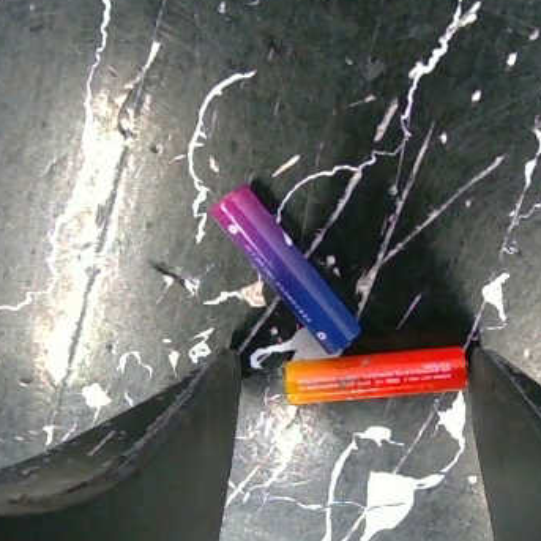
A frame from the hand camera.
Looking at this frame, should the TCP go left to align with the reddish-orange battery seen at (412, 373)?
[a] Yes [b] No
[b] No
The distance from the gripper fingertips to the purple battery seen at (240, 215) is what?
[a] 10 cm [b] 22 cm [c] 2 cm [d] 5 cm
[d] 5 cm
